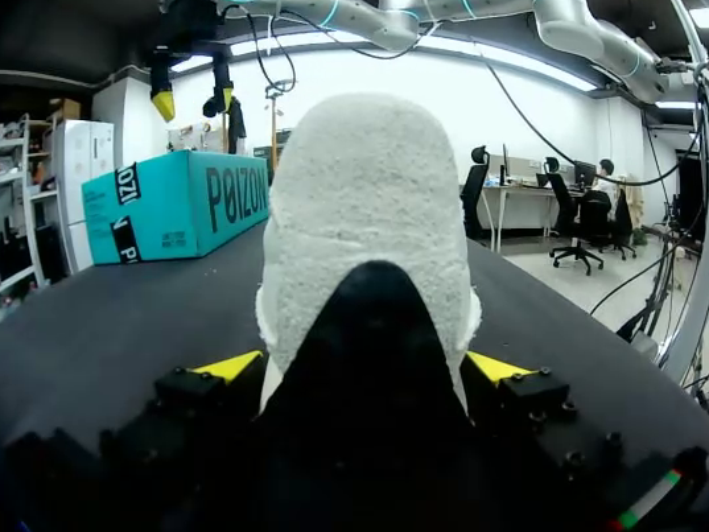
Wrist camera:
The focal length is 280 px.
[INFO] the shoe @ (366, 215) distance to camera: 0.2 feet
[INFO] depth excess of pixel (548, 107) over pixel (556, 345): 8.2 feet
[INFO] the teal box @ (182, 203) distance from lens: 1.1 feet
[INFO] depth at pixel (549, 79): 8.1 feet
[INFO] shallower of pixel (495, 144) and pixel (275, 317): Pixel (275, 317)
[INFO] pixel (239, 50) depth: 7.4 feet
